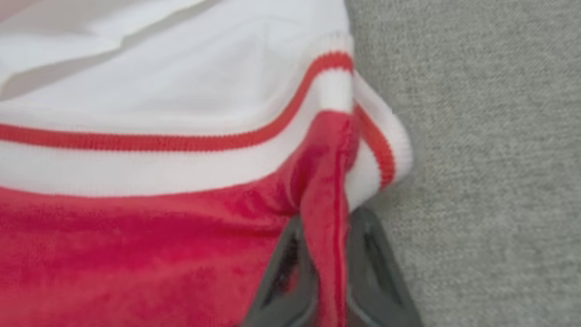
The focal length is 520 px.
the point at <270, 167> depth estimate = 10.8cm
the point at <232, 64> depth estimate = 12.3cm
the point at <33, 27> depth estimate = 14.6cm
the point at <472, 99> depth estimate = 11.8cm
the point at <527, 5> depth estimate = 13.3cm
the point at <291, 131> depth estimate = 10.8cm
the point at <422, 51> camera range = 13.1cm
